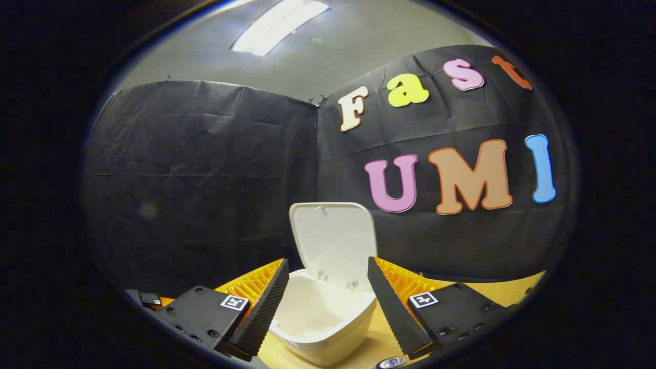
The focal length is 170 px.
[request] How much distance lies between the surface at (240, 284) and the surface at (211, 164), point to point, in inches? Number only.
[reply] 47.7
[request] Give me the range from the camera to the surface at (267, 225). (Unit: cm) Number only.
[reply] 107.7
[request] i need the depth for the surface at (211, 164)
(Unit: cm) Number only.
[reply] 98.0
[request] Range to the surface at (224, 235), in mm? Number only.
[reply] 1008
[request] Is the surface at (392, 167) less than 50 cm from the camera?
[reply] No
